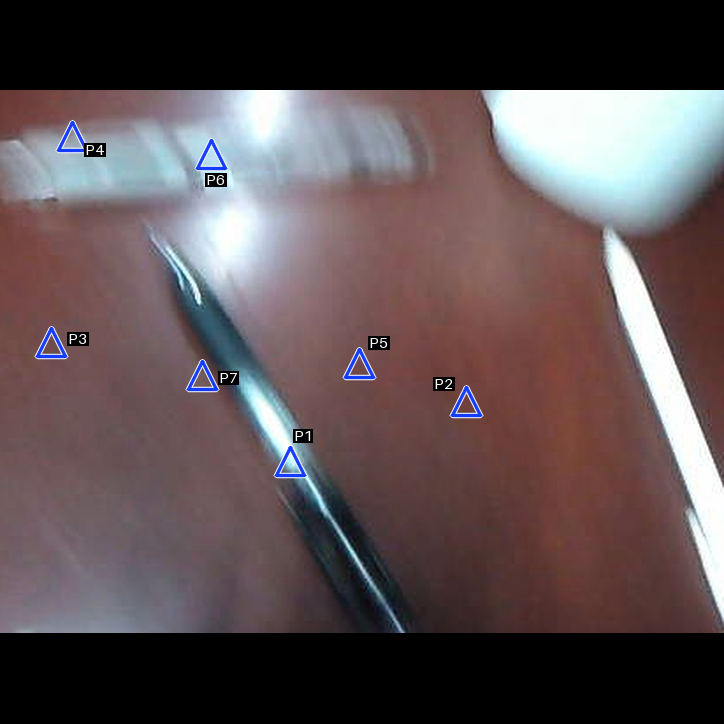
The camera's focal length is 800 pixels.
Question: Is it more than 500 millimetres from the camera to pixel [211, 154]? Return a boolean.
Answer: False

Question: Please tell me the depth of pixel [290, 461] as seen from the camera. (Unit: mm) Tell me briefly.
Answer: Approximately 231 millimetres.

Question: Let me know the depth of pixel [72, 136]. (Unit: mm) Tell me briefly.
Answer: About 276 millimetres.

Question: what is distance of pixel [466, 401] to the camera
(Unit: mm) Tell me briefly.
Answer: It's about 254 millimetres away.

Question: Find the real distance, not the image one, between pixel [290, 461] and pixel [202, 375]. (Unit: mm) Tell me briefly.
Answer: Somewhere around 40 millimetres.

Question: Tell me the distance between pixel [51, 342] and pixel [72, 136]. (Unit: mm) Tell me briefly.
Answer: Approximately 77 millimetres.

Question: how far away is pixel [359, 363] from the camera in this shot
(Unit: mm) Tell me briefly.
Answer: Roughly 255 millimetres from the viewpoint.

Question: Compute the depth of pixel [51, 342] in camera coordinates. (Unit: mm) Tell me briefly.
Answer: About 244 millimetres from the camera.

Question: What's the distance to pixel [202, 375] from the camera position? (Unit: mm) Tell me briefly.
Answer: Looks like 246 millimetres.

